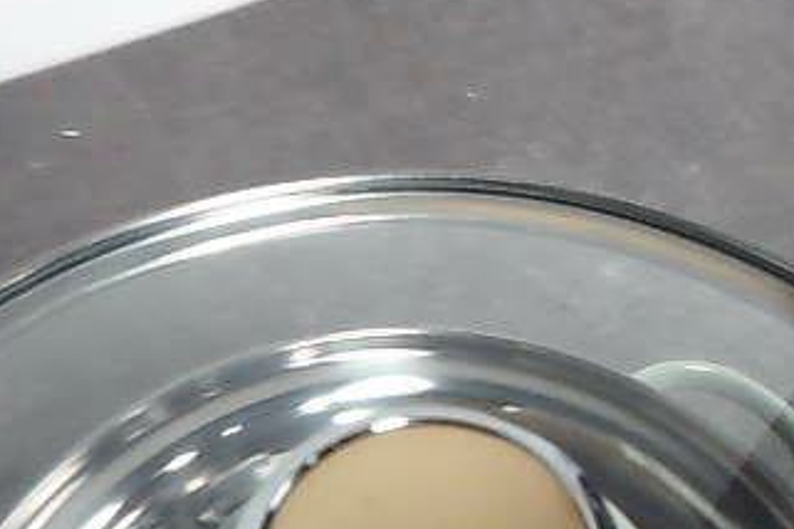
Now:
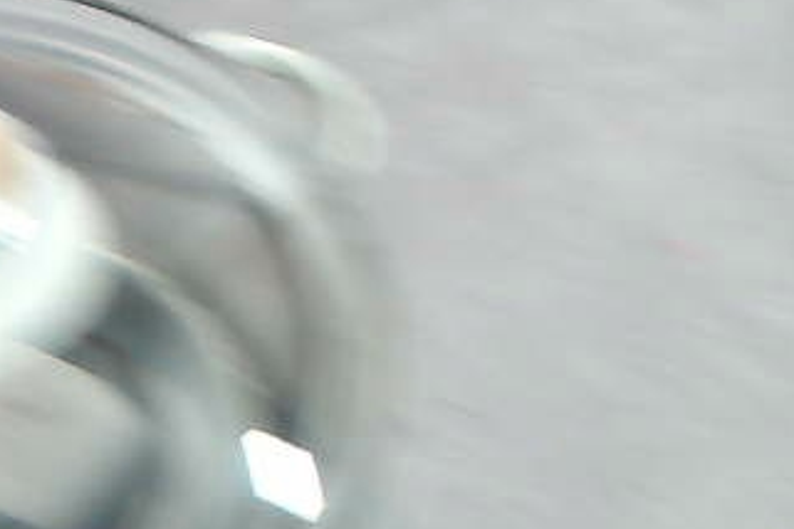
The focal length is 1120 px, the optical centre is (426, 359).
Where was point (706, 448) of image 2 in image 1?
out of view
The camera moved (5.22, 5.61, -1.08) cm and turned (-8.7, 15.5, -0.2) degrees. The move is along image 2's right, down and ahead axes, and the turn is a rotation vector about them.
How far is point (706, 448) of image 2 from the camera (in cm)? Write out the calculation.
Same point in image 1: out of view, so can't triangulate
Depth ≈ 50.1 cm
